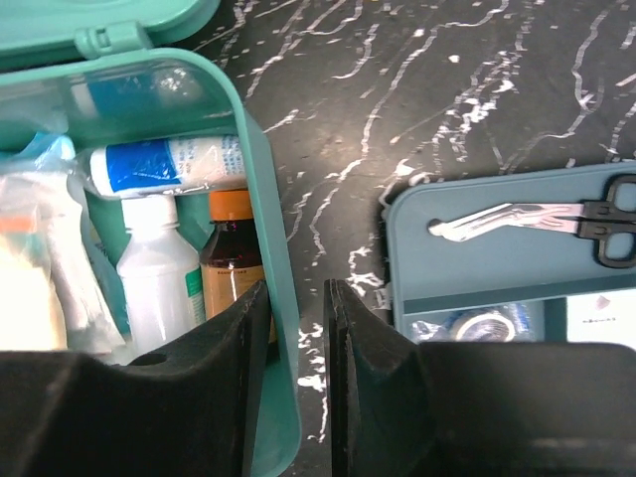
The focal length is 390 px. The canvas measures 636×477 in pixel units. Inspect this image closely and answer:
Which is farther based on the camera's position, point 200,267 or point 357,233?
point 357,233

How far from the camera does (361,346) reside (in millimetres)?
80

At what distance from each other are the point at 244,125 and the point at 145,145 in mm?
106

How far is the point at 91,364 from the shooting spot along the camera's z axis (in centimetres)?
3.3

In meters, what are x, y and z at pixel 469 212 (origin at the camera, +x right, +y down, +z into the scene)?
(0.098, -0.020, 0.254)

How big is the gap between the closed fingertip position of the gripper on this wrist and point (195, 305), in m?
0.09

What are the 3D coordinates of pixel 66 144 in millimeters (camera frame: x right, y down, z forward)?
(-131, -51, 201)

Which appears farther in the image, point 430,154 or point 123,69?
point 430,154

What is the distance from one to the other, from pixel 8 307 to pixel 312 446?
0.689 ft

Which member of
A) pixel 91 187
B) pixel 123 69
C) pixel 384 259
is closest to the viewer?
pixel 123 69

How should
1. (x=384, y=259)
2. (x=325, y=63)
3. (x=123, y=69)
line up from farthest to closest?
1. (x=384, y=259)
2. (x=325, y=63)
3. (x=123, y=69)

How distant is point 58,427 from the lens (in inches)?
1.16

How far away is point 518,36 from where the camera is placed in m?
0.24

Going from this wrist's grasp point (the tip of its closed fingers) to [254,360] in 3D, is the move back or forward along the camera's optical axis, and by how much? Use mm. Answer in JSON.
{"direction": "back", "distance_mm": 47}

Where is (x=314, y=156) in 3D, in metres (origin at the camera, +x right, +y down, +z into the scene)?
(-0.003, -0.054, 0.248)

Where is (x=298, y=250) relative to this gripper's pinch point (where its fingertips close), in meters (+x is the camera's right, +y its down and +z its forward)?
(-0.005, -0.011, 0.109)

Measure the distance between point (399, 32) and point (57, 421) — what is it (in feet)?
0.85

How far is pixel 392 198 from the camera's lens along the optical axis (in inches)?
9.96

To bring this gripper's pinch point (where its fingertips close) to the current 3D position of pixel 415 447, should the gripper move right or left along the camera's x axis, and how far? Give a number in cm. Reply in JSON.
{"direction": "right", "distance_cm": 1.8}

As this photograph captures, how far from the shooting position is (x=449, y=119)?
0.24 meters

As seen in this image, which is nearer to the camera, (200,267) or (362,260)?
(200,267)

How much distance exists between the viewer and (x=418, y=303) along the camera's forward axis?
258 millimetres

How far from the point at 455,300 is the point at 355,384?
21.4cm

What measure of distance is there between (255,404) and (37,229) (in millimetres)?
161

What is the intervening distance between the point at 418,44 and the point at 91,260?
0.23 m

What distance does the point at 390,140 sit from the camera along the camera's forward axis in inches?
9.72

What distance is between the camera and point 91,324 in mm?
213
